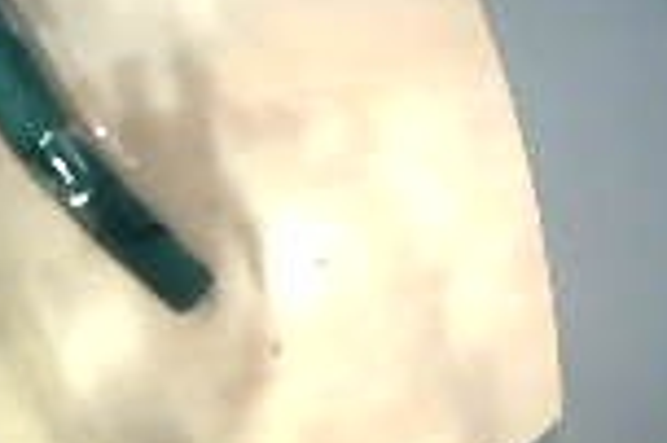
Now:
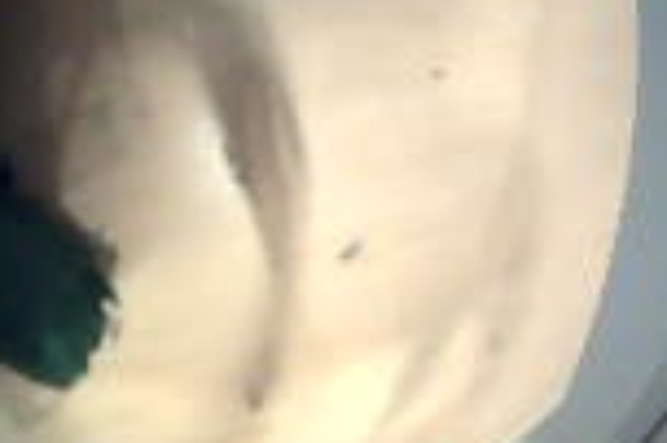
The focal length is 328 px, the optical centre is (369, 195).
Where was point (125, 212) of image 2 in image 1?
[227, 257]
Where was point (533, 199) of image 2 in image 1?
[433, 246]
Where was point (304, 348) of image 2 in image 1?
[304, 326]
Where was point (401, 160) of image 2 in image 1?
[340, 231]
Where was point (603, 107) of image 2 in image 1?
[484, 182]
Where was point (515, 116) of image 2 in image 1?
[405, 202]
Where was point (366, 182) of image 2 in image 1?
[325, 242]
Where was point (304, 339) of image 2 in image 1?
[304, 321]
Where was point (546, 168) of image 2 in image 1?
[438, 227]
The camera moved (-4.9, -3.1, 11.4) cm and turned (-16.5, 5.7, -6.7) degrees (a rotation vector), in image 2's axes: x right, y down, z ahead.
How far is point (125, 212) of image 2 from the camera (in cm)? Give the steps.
Same point in image 1: (227, 257)
Lens distortion: too large to triangulate
Depth ~ 6.4 cm
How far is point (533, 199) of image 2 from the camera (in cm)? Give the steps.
Same point in image 1: (433, 246)
Lens distortion: too large to triangulate
Depth ~ 13.5 cm
